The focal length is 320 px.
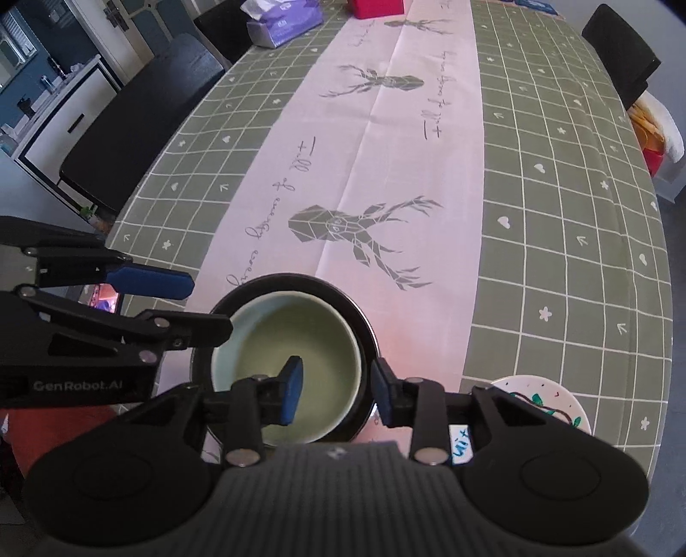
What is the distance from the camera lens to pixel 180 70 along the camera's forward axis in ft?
1.649

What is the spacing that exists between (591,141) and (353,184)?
369mm

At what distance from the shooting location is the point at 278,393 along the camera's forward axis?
98 mm

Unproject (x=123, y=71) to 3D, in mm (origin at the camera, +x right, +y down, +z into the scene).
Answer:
(-1296, -1315, 1278)

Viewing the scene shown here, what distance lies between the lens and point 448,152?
0.353 metres

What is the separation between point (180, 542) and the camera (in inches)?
1.26

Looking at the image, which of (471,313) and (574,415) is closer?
(574,415)

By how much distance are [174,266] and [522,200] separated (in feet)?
1.390

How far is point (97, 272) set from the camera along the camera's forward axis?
0.138 metres

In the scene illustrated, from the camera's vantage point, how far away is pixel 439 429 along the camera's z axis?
67mm

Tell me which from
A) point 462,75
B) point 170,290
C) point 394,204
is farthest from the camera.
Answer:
point 462,75

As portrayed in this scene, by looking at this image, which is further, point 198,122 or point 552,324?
point 198,122

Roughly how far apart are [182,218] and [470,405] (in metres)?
0.422

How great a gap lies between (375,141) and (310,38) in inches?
16.37

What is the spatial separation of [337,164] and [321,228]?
9.6cm

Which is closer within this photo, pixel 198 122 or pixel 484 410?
pixel 484 410

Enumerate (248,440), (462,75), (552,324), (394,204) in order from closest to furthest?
(248,440) → (552,324) → (394,204) → (462,75)

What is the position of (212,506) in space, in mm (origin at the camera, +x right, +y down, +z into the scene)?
(-21, 36, 41)

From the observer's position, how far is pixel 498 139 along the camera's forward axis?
1.146 ft

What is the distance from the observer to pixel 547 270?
27.7 cm

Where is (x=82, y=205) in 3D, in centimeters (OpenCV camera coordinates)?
(-149.5, -48.7, 139.7)

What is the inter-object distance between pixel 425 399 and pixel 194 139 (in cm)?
55.0

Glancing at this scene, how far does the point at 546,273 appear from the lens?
27.6cm
